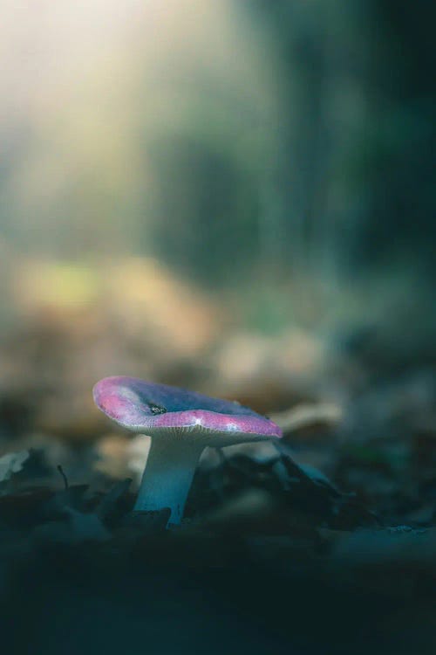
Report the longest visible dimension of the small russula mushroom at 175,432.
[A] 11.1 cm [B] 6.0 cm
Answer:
B
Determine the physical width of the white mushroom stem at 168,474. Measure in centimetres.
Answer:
1.6 cm
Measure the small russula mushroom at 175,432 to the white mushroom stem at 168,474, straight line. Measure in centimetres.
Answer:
2.5 cm
